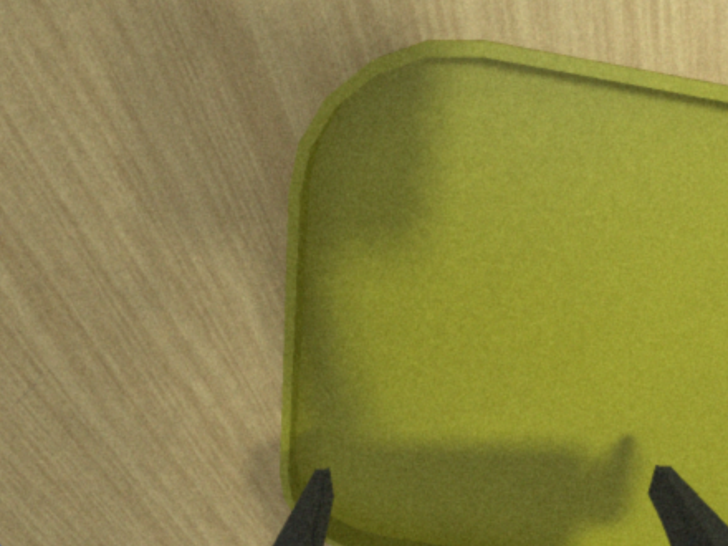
Using depth, how far is the surface at (429,407) from the tray at (599,310)?
A. 3.5 cm
B. 16.7 cm
C. 5.9 cm
D. 9.9 cm
Answer: C
Tell me which of the surface at (429,407) and the tray at (599,310) is more distant from the lens.
A. the tray at (599,310)
B. the surface at (429,407)
Answer: B
camera-to-surface at (134,477) minus camera-to-surface at (172,349)?
A. 7.2 cm
B. 3.3 cm
Answer: B
Given the surface at (621,386) and the surface at (704,244), return the one farther from the camera.
A. the surface at (704,244)
B. the surface at (621,386)
Answer: B
What is the distance between the surface at (172,349) and the surface at (71,9), measured point to point?
A. 17.2 cm
B. 9.2 cm
Answer: B
Where along the depth axis is the surface at (71,9), counting from the camera?
A. 11.4 cm
B. 6.7 cm
Answer: A
